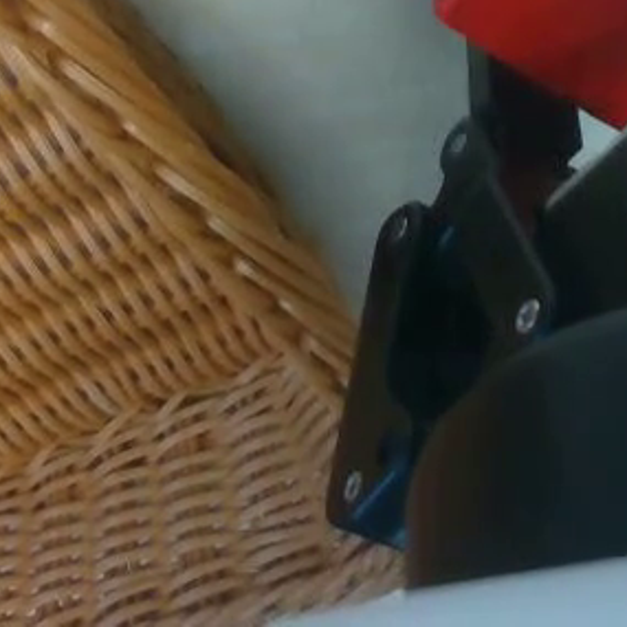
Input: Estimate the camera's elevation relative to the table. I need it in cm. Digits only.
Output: 24.8
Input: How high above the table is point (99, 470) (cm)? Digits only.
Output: 1.8
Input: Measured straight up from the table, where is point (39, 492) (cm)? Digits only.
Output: 1.7
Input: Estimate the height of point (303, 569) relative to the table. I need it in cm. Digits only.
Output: 5.9
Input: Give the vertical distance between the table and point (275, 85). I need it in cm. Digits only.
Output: 0.0
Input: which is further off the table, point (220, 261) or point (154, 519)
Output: point (220, 261)
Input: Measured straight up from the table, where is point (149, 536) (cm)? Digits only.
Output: 3.8
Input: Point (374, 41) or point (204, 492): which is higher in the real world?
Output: point (204, 492)
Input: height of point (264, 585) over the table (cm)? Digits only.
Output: 5.9
